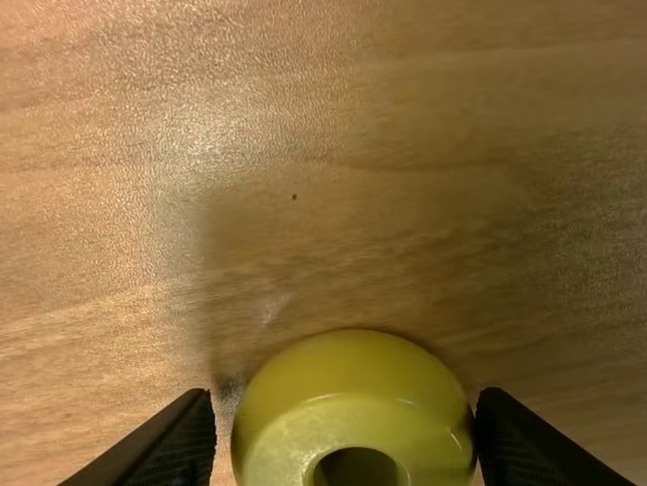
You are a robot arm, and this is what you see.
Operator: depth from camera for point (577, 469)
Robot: 5.9 cm from the camera.
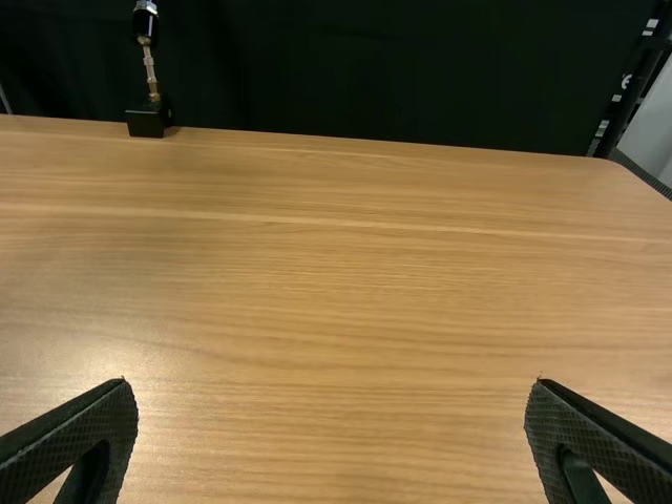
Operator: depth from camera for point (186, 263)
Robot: 35.0 cm from the camera.
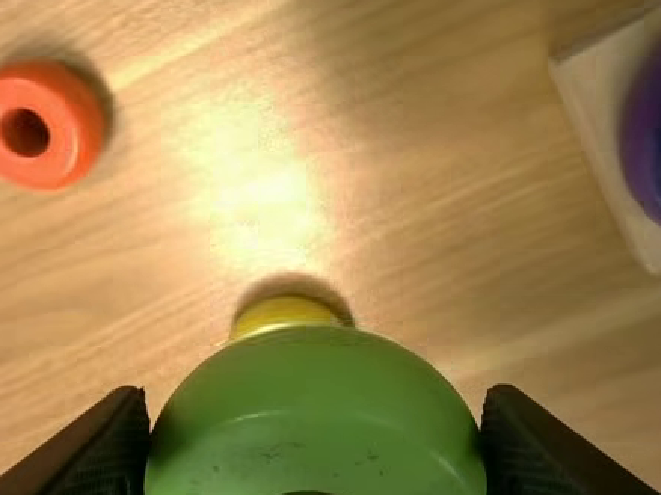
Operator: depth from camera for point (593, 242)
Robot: 22.4 cm from the camera.
